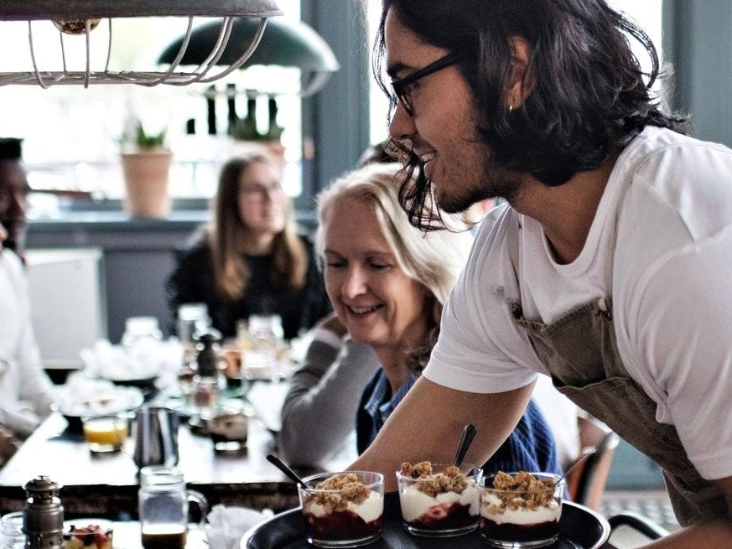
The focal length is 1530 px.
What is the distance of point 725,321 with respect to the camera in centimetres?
125

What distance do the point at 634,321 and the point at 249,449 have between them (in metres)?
2.02

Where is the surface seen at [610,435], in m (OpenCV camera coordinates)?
(0.46, 0.30, 2.83)

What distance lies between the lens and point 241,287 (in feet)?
16.4

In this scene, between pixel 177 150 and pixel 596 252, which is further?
pixel 177 150

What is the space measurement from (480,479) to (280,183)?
3.45 metres

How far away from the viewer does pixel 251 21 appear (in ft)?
13.4

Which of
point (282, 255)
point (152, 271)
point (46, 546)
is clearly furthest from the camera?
point (152, 271)

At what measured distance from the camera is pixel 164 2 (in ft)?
5.43

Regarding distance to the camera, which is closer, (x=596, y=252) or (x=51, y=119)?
(x=596, y=252)

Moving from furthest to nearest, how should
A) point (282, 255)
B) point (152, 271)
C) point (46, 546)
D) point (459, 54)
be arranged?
point (152, 271)
point (282, 255)
point (46, 546)
point (459, 54)

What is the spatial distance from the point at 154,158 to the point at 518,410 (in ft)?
14.2

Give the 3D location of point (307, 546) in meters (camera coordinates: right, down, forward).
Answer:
(-0.06, 0.28, 1.56)

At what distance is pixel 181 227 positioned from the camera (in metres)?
5.98

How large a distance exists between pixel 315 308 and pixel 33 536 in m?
2.96

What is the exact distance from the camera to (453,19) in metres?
1.41

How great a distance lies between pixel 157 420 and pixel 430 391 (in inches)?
54.5

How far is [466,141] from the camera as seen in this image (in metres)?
1.45

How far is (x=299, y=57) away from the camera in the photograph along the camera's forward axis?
4.00m

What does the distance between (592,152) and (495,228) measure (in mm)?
244

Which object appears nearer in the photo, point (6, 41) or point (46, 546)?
point (46, 546)

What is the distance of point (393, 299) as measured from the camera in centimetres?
269

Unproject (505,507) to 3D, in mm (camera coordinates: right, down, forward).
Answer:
(138, 232, 1509)
